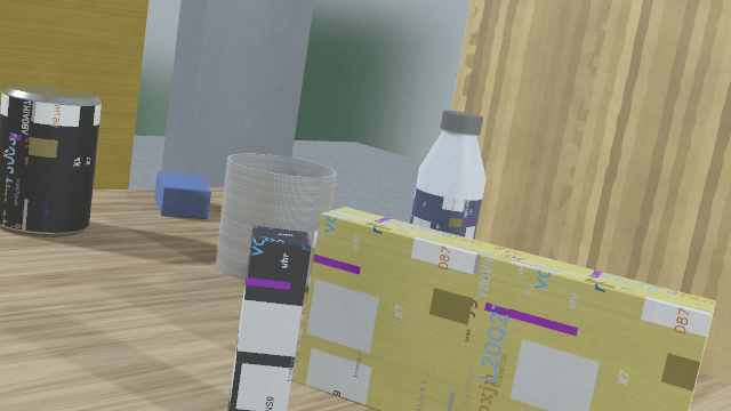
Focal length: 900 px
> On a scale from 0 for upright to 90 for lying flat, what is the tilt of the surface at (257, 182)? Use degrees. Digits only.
0
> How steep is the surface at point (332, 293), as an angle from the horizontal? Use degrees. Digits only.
90
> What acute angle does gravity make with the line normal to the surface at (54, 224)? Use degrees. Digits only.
90
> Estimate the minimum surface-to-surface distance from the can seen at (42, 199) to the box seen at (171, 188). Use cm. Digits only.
8.4
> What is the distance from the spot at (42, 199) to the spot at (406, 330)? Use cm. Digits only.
35.2
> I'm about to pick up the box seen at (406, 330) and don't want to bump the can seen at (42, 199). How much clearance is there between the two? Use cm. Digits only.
28.1
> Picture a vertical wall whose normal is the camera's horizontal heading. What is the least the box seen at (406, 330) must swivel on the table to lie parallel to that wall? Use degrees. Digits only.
25
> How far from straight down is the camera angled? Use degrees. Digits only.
79
